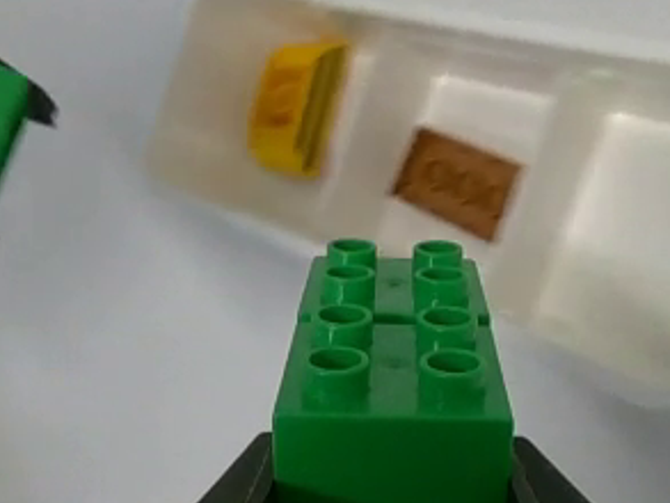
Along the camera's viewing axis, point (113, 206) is 535 mm out.
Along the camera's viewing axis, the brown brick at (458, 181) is 354 mm out.
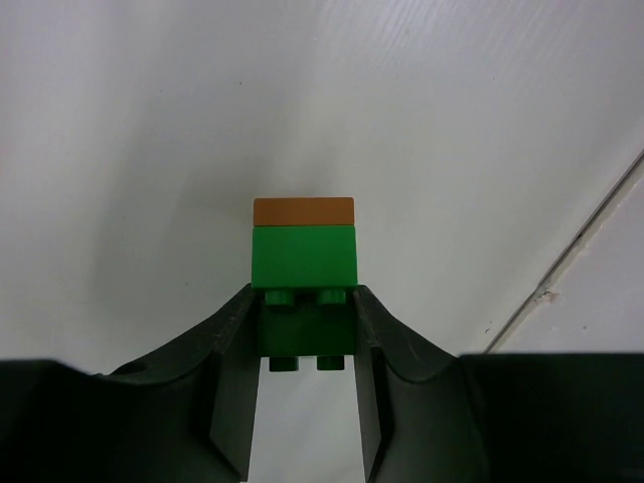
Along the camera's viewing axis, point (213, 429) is 77 mm out.
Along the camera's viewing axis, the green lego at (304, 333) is 128 mm out.
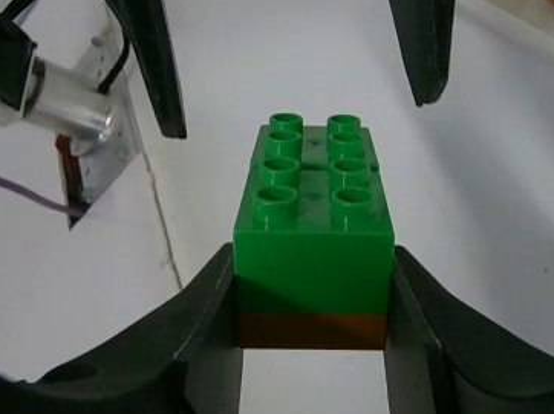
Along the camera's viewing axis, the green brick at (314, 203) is 127 mm out.
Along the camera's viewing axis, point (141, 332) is 95 mm out.
